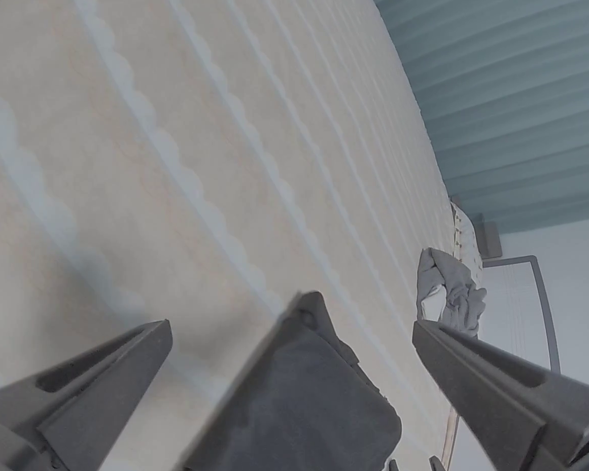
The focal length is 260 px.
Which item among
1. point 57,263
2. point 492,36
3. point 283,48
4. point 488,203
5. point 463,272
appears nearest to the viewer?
point 57,263

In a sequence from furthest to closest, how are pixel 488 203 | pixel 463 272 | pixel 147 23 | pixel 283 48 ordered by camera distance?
pixel 488 203
pixel 463 272
pixel 283 48
pixel 147 23

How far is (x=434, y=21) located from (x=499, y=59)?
411 millimetres

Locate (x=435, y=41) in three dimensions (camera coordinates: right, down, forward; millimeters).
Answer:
(778, -1021, 1082)

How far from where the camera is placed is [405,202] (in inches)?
21.82

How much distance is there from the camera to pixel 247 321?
0.188 metres

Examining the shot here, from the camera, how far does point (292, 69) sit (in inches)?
10.40

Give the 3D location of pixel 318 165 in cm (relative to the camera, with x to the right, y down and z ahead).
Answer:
(2.6, -7.7, 28.2)

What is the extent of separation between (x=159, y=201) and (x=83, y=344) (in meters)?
0.087

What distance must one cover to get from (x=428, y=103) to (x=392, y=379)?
148.3 centimetres

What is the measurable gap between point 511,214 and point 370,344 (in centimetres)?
180.0

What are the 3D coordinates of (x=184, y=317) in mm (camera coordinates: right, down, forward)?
(-65, 50, 150)

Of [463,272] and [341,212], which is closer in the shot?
[341,212]

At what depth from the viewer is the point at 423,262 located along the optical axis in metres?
0.581

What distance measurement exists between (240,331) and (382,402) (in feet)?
0.825

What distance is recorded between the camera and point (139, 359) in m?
0.075

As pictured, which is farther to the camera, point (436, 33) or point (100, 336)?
point (436, 33)

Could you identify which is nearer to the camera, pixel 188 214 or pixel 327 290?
pixel 188 214

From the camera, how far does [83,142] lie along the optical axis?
108 mm

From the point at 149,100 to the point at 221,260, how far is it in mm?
115

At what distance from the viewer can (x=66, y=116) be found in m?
0.100

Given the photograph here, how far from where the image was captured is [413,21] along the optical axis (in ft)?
3.477

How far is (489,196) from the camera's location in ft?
4.869
